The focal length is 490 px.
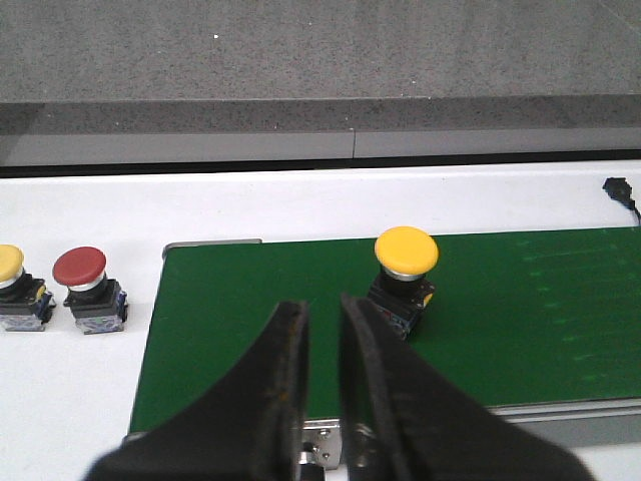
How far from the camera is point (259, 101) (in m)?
0.516

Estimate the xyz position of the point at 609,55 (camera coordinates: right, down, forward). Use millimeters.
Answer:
(344, -194, 592)

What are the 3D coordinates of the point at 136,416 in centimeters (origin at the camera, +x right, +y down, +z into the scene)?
(-11.2, 12.0, 30.0)

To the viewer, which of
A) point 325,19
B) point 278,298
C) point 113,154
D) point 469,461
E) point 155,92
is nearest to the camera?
point 469,461

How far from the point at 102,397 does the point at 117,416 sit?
2.2 cm

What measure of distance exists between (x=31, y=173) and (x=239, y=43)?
11.36 inches

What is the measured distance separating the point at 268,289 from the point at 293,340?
282 millimetres

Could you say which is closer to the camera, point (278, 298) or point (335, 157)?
point (278, 298)

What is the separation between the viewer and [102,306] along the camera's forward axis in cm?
39.9

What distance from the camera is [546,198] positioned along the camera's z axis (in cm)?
54.9

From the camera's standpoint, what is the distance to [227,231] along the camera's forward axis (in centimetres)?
50.9

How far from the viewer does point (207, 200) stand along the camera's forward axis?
21.42 inches

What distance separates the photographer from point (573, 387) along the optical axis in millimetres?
316

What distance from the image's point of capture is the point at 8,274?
37.7 centimetres

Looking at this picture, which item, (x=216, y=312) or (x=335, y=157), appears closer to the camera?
(x=216, y=312)

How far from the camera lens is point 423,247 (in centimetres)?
31.6

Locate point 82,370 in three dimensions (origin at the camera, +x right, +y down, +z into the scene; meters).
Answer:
(-0.192, 0.122, 0.398)

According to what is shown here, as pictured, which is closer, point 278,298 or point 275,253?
point 278,298

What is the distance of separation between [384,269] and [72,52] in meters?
0.483

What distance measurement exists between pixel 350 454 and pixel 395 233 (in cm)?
23.0

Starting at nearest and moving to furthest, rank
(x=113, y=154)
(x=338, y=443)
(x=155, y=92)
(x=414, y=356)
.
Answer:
(x=414, y=356) → (x=338, y=443) → (x=155, y=92) → (x=113, y=154)

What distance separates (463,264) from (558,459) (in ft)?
1.123

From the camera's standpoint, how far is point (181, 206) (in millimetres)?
536
